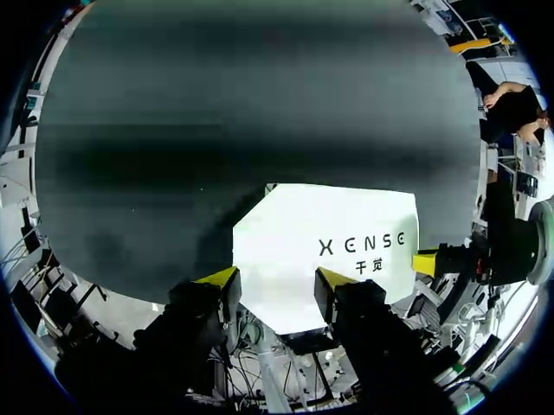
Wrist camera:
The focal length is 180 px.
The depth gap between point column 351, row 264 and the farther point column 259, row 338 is 72.6 centimeters.
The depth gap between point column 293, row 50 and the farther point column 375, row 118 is 3.9 centimeters.
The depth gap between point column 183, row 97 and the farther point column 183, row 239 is 3.9 centimeters.
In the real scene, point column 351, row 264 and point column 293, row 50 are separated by 25.6 centimeters, point to point.
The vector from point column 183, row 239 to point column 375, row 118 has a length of 29.4 centimeters.
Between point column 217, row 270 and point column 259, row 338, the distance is 101.1 centimeters.
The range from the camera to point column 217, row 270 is 21.6 centimeters.
